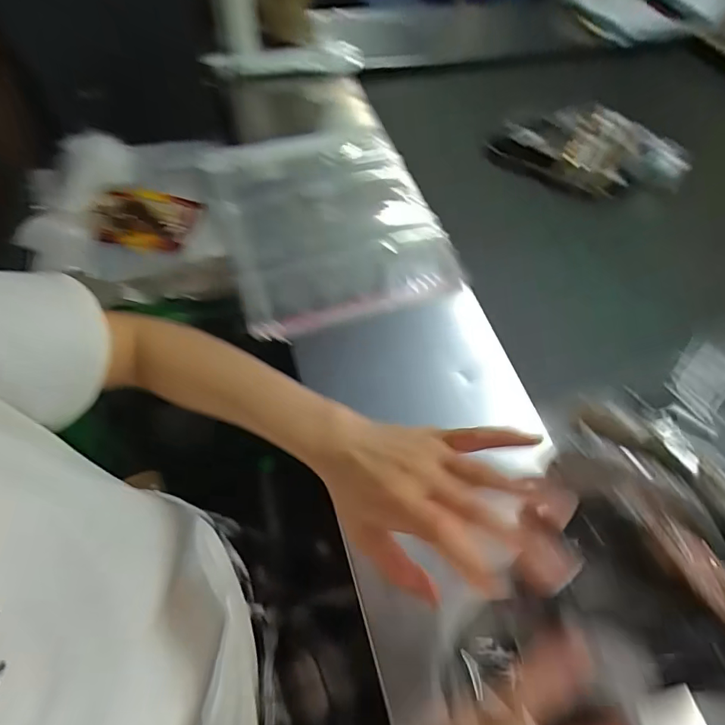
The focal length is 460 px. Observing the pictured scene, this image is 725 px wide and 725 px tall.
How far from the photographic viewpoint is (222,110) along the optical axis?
1.034 metres

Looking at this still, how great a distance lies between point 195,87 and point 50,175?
40.6cm

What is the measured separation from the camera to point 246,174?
72.6 centimetres

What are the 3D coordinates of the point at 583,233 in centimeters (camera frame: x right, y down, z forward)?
(41.0, -24.1, 85.4)

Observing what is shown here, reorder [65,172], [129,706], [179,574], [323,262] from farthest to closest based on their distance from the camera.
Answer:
1. [65,172]
2. [323,262]
3. [179,574]
4. [129,706]

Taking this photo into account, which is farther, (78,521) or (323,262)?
(323,262)

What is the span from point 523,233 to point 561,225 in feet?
0.220

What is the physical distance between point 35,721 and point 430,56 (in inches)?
50.68

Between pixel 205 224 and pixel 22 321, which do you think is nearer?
pixel 22 321

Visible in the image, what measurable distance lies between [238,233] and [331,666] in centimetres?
55.1

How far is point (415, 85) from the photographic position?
39.52 inches

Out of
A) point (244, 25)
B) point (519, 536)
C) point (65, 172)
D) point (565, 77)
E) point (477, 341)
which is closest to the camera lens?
point (519, 536)

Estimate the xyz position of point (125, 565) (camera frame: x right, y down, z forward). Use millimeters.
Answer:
(-162, 139, 315)

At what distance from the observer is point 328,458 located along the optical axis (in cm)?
29.9

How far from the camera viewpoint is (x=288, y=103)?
959mm

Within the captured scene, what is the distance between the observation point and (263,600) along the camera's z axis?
513mm

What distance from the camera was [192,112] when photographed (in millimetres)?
1112

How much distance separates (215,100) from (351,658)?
1.089m

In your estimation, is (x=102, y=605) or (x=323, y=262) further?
(x=323, y=262)

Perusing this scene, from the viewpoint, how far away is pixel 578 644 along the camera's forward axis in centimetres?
23.3

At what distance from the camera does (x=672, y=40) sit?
0.992 metres

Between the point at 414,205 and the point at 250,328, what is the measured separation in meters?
0.318

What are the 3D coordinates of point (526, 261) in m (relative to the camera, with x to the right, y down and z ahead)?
(0.333, -0.206, 0.933)
